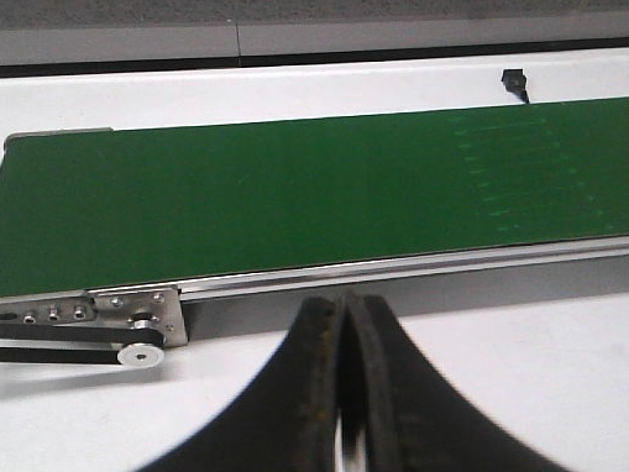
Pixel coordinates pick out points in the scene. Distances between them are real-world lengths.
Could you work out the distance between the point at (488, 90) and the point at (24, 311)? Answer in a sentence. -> It comes to 477 mm.
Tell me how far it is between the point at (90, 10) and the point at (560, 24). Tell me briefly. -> Straight line: 494 mm.
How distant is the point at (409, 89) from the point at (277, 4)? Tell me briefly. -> Somewhere around 160 mm.
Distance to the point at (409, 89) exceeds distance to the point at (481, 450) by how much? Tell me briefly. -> 558 mm farther.
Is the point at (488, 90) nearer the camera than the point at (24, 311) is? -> No
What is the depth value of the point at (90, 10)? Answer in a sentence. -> It's 586 mm away.
